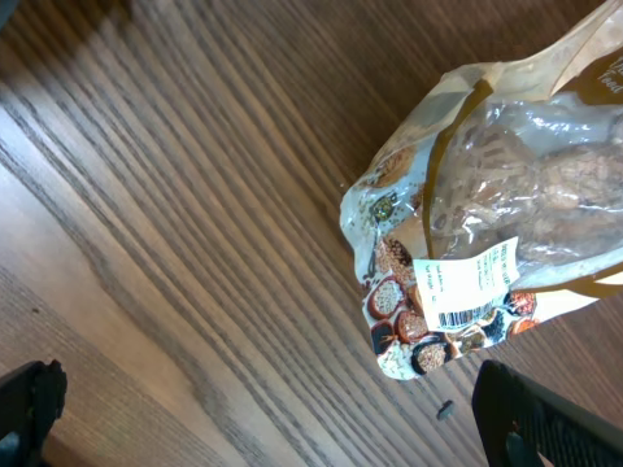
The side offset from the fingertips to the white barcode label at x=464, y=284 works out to 7.9 centimeters to the right.
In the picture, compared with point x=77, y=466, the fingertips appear higher.
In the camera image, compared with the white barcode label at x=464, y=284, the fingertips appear lower.
